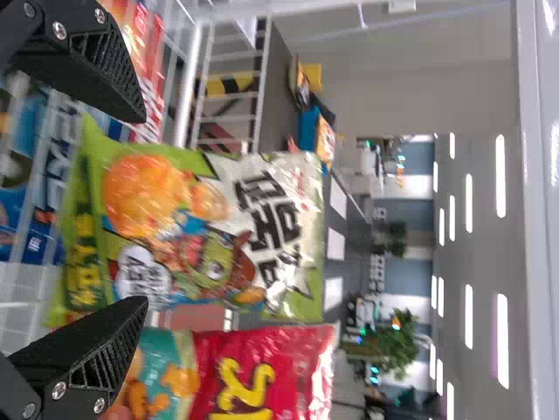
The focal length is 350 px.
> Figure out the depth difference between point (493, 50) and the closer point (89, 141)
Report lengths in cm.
114.8 cm
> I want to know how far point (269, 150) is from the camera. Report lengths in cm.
118.4 cm
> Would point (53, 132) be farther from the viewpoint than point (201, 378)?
Yes
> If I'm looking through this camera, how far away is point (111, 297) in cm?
24.9 cm
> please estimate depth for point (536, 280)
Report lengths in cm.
26.3 cm
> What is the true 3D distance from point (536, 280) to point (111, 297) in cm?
32.1 cm
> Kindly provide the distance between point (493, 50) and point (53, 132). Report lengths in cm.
165.1 cm
